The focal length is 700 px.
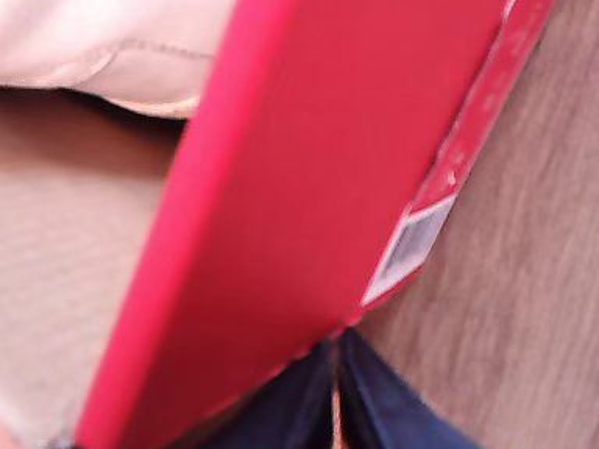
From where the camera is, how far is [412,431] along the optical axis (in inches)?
3.62

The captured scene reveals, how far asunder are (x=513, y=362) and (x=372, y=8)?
120 millimetres

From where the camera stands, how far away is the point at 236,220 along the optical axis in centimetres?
8.0

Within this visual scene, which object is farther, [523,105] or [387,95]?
[523,105]

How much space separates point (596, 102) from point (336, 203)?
0.088 m

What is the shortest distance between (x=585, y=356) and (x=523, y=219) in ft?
0.116

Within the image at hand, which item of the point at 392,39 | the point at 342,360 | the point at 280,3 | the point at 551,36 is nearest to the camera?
the point at 280,3

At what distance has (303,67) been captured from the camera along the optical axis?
7.6 cm

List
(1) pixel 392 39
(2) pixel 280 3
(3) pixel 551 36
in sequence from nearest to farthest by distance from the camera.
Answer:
1. (2) pixel 280 3
2. (1) pixel 392 39
3. (3) pixel 551 36

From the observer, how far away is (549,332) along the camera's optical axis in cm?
17.0

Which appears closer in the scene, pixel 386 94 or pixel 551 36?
pixel 386 94

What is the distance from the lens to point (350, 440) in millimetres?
111

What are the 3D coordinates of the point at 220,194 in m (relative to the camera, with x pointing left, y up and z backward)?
(0.008, 0.003, -0.075)

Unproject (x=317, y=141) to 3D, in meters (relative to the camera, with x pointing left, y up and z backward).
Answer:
(-0.002, 0.010, -0.087)

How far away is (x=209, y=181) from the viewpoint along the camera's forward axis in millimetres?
73

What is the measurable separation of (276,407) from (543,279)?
3.69 inches

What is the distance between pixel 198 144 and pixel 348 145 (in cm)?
2.8

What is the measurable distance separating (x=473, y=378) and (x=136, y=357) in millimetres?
121

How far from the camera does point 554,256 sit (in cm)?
16.7

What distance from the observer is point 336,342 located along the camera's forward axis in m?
0.126

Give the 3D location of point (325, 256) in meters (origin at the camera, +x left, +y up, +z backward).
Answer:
(-0.004, -0.005, -0.108)

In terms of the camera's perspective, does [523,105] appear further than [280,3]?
Yes

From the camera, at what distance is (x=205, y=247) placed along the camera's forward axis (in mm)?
78
